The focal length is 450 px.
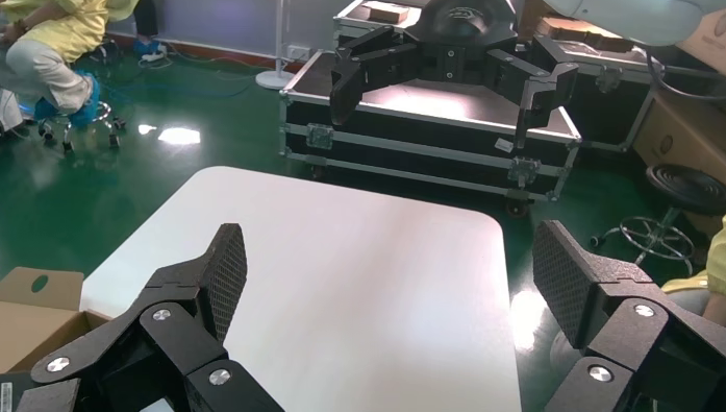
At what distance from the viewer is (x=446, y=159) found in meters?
1.827

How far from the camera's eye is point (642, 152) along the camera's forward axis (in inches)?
87.91

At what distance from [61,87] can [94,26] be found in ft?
0.914

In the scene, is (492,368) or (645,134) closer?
(492,368)

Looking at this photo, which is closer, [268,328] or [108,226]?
[268,328]

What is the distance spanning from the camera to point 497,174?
181.8 cm

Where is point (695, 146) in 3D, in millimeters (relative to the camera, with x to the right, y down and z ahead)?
(1344, -240, 1830)

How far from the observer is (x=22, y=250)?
1.471 m

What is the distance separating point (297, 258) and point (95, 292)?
0.268 m

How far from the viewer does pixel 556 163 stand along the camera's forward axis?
1.744 metres

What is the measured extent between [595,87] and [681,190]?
2.967ft

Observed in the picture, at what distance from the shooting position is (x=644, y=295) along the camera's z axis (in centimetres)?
11.1

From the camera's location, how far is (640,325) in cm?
9.8

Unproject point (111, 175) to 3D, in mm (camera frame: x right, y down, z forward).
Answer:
(-1042, -125, 1867)

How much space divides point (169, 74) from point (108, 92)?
403 millimetres

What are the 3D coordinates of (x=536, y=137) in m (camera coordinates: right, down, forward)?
(0.651, -0.257, 1.703)

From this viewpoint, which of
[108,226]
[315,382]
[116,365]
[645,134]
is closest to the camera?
[116,365]

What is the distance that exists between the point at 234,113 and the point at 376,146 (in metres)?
0.980

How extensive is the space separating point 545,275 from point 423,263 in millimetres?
533

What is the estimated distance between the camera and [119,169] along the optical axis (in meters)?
1.911

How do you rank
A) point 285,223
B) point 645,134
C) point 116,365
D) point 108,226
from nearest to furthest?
point 116,365 → point 285,223 → point 108,226 → point 645,134

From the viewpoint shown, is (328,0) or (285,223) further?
(328,0)

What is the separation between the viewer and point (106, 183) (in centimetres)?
181.8
